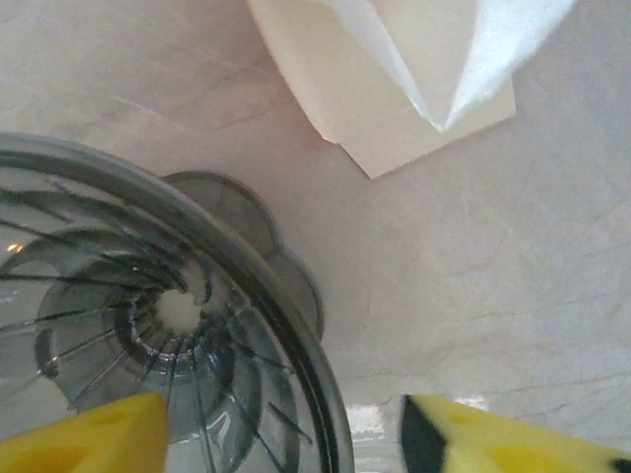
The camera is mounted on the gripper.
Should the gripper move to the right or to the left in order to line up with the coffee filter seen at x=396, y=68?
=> right
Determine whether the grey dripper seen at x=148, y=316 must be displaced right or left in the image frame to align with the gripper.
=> right
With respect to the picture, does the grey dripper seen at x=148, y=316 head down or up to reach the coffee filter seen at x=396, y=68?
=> up
